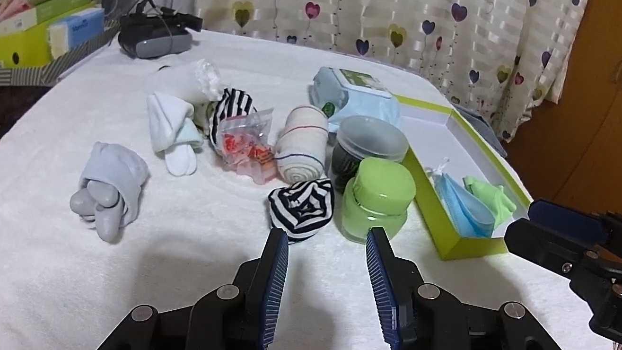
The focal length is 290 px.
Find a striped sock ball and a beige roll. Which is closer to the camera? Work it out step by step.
Striped sock ball: pixel (302, 208), depth ≈ 22.3 cm
Beige roll: pixel (302, 143), depth ≈ 26.4 cm
Compare the depths: 22.3 < 26.4
Closer: striped sock ball
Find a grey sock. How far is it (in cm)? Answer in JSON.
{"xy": [110, 181], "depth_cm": 17.1}
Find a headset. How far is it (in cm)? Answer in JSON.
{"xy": [156, 37], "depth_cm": 42.0}
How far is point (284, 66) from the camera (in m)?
0.523
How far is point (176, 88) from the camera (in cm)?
23.9
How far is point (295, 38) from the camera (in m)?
0.795
